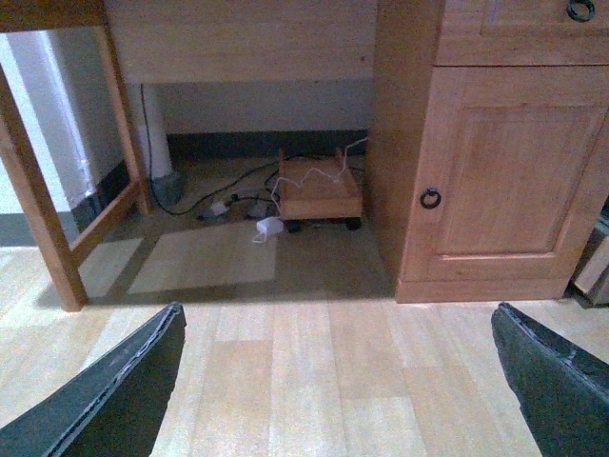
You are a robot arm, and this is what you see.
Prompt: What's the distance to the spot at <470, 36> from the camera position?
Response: About 62.2 centimeters.

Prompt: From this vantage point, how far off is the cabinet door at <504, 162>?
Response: About 74.5 centimeters.

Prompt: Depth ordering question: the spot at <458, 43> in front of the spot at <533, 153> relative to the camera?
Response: Yes.

